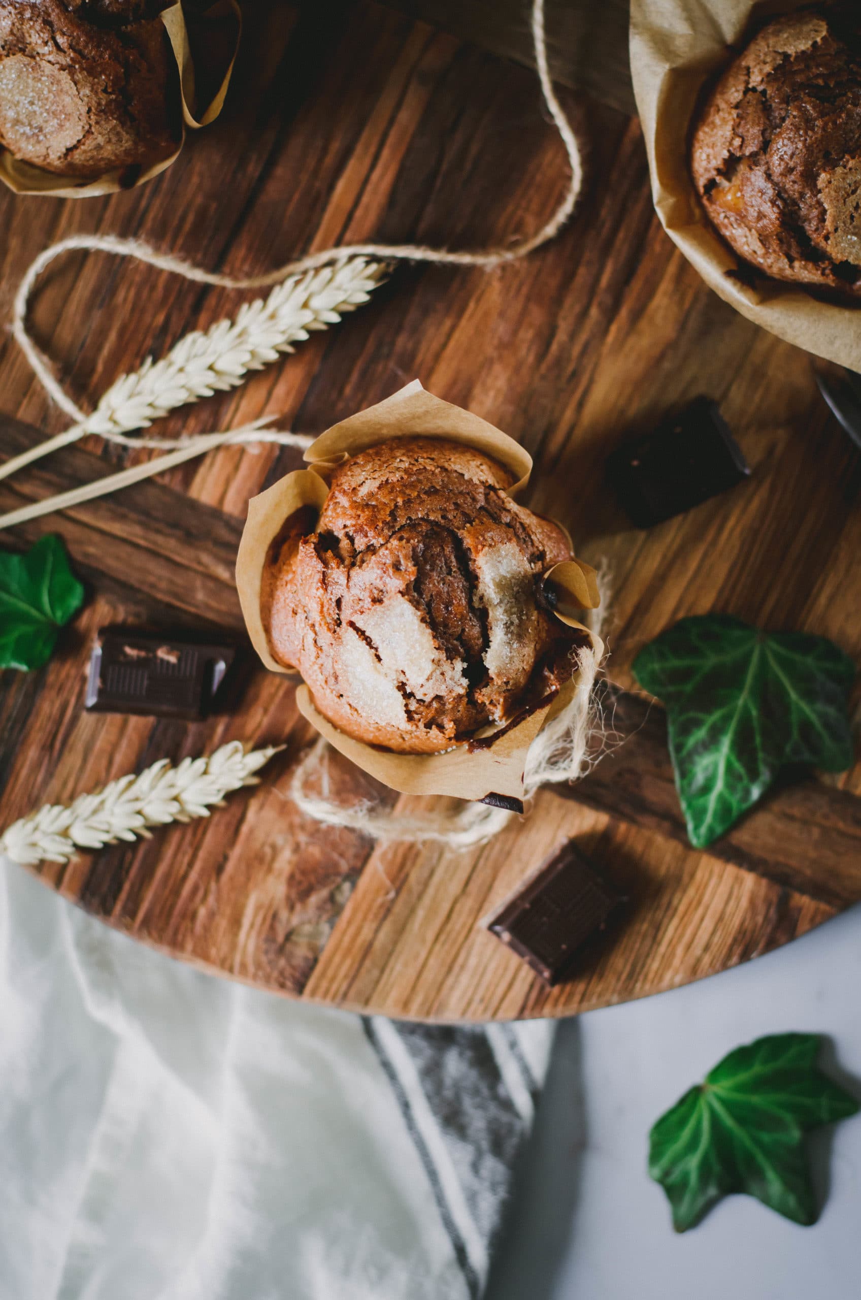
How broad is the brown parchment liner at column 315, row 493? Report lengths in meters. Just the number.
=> 0.076
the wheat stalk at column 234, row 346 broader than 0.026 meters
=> no
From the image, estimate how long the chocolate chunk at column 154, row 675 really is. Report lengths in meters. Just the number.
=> 0.030
